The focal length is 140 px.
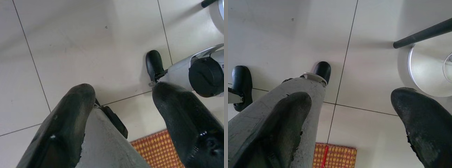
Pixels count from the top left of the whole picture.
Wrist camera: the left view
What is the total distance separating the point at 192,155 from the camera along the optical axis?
63 millimetres

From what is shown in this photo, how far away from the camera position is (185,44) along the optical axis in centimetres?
64.9

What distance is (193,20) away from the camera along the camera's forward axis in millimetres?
641

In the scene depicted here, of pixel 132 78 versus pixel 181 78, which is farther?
pixel 132 78

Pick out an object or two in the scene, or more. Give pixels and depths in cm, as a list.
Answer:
- pale tiled floor (87, 45): 60.1 cm

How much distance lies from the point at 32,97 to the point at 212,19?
34.35 inches

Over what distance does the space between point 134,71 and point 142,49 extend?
0.333ft

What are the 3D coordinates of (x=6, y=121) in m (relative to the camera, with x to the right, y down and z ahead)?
(-0.453, 0.163, 0.603)

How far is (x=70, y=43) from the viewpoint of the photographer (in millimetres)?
592

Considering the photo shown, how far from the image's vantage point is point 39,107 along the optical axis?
0.611 m

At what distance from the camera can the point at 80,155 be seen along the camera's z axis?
0.253 ft

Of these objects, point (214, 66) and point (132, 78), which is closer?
point (214, 66)

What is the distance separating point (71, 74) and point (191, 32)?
22.38 inches

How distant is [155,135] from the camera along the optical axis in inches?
26.68

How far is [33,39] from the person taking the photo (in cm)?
57.7

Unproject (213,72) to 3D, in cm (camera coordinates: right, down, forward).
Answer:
(18.4, -2.0, 26.1)

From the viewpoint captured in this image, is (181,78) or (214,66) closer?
(214,66)

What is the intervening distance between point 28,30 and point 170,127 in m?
0.662
